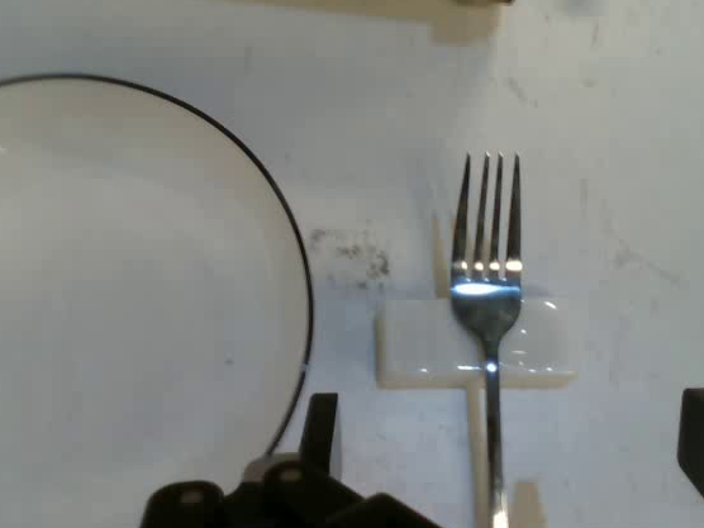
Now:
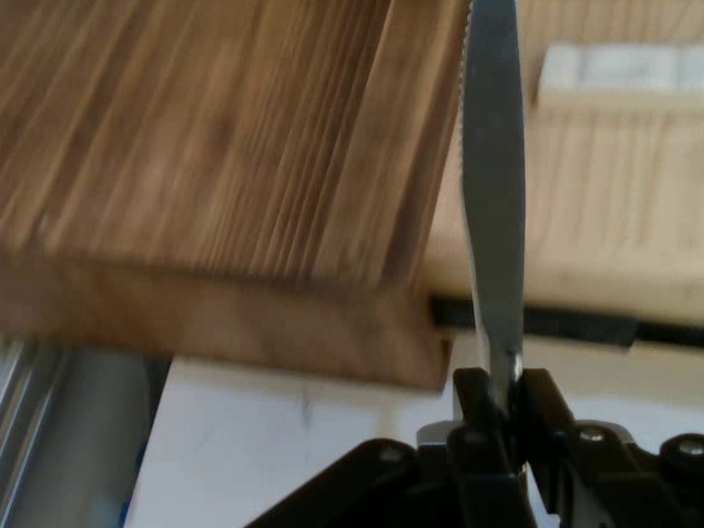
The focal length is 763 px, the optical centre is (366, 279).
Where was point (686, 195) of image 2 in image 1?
out of view
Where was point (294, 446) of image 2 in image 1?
out of view
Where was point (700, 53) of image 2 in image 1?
out of view
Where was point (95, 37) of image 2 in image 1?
out of view
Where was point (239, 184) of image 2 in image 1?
out of view
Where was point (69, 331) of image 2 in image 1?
out of view
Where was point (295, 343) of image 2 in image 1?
out of view
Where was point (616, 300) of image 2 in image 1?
out of view
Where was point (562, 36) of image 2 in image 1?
out of view
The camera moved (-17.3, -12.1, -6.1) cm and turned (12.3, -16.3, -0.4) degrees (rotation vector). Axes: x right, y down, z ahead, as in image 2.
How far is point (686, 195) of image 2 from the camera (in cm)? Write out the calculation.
Match in image 1: out of view, so can't triangulate
Depth ≈ 46.4 cm
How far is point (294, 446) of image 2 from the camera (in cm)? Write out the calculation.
Match in image 1: out of view, so can't triangulate
Depth ≈ 47.1 cm
